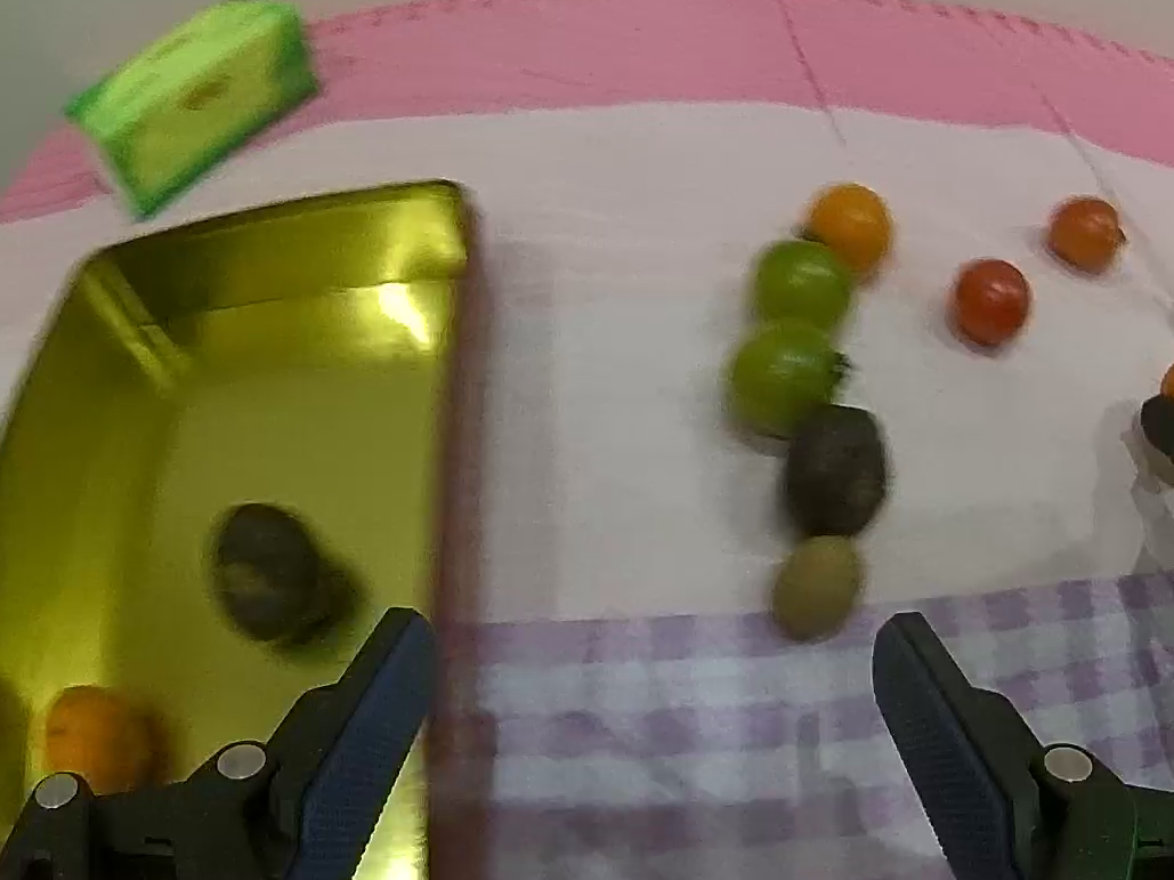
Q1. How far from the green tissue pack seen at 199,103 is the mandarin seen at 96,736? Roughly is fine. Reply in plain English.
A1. roughly 302 millimetres

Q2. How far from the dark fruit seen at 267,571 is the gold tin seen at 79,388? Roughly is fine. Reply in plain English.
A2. roughly 132 millimetres

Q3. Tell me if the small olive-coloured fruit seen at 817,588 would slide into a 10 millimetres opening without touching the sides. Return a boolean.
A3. false

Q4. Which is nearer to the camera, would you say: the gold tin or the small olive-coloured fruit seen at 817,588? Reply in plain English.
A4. The small olive-coloured fruit is closest.

